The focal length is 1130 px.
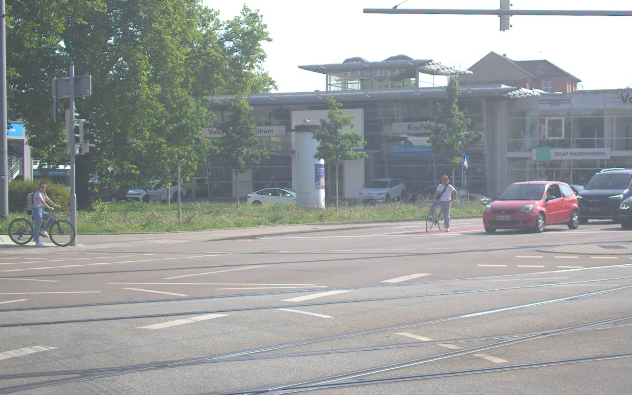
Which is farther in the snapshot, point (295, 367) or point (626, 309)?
point (626, 309)

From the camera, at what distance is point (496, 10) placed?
94.7ft

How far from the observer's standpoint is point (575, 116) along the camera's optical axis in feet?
260

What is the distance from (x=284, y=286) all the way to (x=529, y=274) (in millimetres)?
4301

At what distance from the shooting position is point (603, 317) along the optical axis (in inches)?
477

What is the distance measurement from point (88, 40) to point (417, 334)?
46302 millimetres

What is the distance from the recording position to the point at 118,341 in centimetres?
1027

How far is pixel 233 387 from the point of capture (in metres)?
8.15

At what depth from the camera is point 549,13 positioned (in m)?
28.0

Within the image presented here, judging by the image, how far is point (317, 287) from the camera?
51.2ft

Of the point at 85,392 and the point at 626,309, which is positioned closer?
the point at 85,392

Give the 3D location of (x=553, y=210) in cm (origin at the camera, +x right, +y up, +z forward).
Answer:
(676, -48, 3179)

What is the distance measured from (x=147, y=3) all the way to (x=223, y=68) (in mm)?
5382

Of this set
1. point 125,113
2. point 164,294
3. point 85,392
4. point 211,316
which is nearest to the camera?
point 85,392

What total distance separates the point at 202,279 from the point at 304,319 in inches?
187

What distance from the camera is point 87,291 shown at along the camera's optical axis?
1485 centimetres

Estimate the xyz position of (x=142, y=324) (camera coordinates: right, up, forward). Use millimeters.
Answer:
(-1750, -1332, 11519)

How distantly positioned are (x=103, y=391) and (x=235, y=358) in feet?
5.00

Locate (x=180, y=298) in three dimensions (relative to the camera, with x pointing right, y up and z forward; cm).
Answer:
(-169, -132, 1428)

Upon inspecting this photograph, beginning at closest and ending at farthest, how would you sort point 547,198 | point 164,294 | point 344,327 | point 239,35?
point 344,327
point 164,294
point 547,198
point 239,35

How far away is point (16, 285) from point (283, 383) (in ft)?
27.1

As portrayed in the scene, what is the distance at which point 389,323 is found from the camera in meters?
11.7
